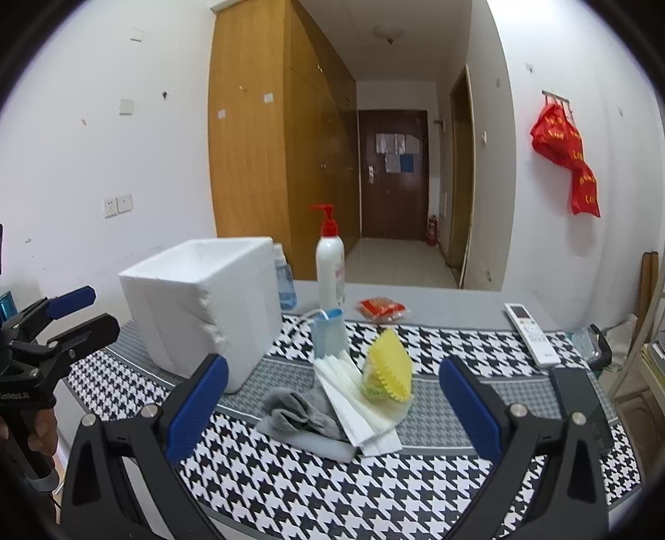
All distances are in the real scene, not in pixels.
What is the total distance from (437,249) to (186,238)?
3075 millimetres

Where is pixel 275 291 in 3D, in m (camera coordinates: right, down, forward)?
(-0.090, 0.014, 0.394)

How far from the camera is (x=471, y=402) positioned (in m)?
0.075

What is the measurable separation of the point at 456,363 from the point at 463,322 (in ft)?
1.225

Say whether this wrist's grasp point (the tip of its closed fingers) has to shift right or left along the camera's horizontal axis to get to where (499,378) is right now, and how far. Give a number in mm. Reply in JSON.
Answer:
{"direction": "right", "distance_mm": 229}

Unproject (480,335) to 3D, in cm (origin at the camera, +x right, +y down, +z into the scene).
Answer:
(25.1, 8.9, 37.6)

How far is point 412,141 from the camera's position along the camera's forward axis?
317.7 centimetres

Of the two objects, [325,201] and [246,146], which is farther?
[325,201]

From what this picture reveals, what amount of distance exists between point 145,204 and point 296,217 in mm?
938

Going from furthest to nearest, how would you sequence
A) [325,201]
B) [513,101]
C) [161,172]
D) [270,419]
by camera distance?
[325,201] → [161,172] → [513,101] → [270,419]

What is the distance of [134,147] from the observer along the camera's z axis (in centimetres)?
86.1

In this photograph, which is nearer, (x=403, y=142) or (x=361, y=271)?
(x=361, y=271)

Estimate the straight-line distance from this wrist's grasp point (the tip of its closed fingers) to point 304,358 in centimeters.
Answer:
24.6

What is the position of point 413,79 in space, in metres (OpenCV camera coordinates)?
(1.180, -2.989, 2.715)

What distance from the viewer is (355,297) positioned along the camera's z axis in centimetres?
53.0

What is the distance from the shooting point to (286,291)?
0.485 m

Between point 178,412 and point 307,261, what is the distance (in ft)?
5.887

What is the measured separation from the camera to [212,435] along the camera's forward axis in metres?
0.227

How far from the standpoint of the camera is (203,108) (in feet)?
4.094

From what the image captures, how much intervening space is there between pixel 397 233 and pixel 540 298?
2.817 metres

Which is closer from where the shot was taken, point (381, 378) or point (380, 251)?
point (381, 378)

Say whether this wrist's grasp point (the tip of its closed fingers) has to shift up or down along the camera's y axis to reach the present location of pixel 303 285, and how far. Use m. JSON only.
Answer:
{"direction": "up", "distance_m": 0.031}

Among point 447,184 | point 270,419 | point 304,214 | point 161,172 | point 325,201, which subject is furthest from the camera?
point 447,184

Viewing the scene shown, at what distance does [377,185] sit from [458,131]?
1.650 m

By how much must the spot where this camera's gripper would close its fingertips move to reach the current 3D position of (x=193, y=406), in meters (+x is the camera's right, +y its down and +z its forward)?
(-0.050, 0.007, -0.057)

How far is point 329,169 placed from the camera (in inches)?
85.24

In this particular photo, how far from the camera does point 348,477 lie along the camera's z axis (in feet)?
0.614
